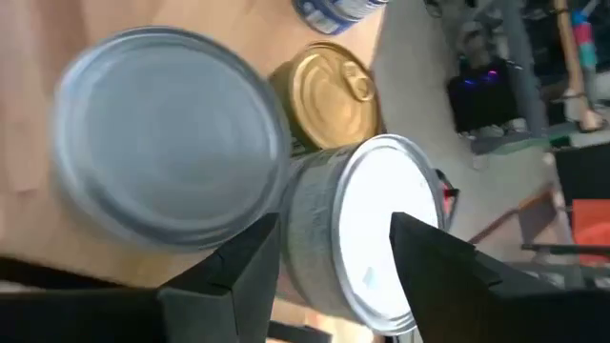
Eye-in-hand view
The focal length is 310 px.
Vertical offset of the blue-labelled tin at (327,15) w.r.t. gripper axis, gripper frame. Go 92 mm up.
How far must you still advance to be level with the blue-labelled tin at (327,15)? Approximately 228 mm.
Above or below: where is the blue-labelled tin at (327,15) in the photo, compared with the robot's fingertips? In the photo, the blue-labelled tin at (327,15) is above the robot's fingertips.
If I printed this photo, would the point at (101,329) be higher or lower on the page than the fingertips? The point at (101,329) is lower in the photo.
